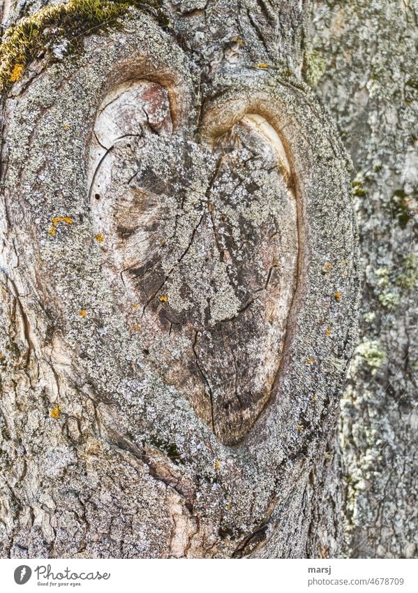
Tell me the distance from the viewpoint to the heart-shaped knot located at <199, 250>.
roughly 15.9 in

Verify: width of the heart-shaped knot located at <199, 250> > 7.3 in? Write 1 for yes and 0 for no.
0

how big is the heart-shaped knot located at <199, 250> lengthwise
roughly 9.8 in

